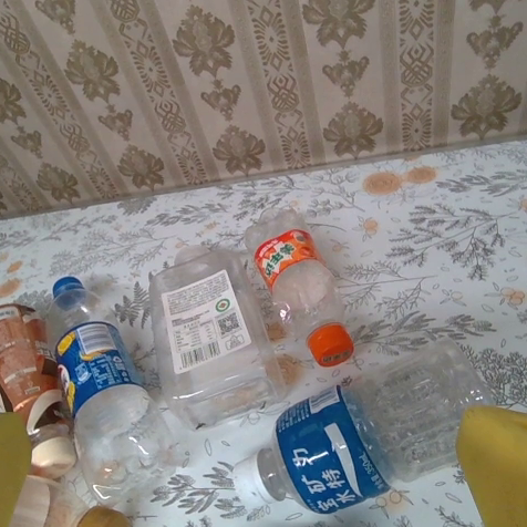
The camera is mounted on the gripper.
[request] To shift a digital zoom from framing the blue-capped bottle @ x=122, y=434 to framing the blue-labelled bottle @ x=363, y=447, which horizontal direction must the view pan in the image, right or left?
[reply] Right.
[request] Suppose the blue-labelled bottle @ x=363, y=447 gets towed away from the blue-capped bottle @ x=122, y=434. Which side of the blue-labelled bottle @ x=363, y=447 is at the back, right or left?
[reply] Left.
